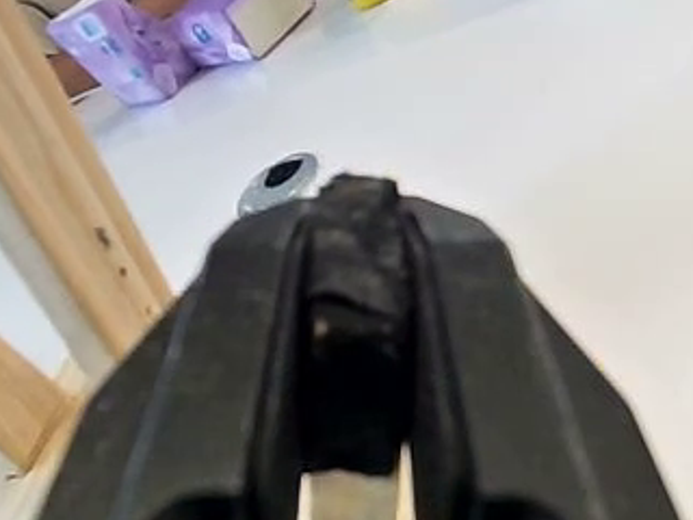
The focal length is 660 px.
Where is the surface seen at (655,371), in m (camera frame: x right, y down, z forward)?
(0.087, 0.031, 0.192)

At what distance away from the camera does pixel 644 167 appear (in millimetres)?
248

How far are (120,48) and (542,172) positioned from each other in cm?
52.0

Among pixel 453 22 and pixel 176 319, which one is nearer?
pixel 176 319

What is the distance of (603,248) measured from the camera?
0.232 metres

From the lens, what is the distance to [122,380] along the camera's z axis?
0.067m

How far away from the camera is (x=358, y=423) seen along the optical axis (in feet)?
0.258

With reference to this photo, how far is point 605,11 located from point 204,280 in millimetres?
336

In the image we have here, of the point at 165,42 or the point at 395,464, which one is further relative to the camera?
the point at 165,42

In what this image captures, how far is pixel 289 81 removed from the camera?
525 millimetres

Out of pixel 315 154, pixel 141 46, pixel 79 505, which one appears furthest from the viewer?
pixel 141 46

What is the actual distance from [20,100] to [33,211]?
3.0 cm

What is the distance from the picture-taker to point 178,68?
690mm

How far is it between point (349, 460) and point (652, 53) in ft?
0.919

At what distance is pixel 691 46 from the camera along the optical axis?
0.284 m

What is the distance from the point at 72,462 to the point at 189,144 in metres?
0.509

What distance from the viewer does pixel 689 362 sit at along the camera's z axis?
0.616 feet

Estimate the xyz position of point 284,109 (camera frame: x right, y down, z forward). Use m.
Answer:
(-0.047, -0.114, 0.487)

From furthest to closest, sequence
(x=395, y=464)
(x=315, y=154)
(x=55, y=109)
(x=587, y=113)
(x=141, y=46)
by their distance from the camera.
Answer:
(x=141, y=46), (x=315, y=154), (x=587, y=113), (x=55, y=109), (x=395, y=464)

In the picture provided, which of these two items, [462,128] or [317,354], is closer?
[317,354]

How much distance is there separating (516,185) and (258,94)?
0.318 meters

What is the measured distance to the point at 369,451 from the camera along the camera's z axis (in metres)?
0.081

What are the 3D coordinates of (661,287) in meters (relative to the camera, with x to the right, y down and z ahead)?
(0.098, 0.008, 0.209)
